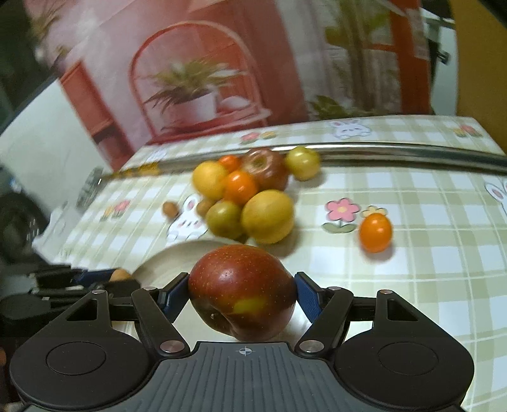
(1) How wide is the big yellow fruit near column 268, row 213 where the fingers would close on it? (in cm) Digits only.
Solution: 5.4
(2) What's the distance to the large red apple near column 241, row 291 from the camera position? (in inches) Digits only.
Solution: 4.2
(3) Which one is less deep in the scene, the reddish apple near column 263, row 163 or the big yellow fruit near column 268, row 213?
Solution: big yellow fruit
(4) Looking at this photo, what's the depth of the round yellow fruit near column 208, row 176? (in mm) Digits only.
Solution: 321
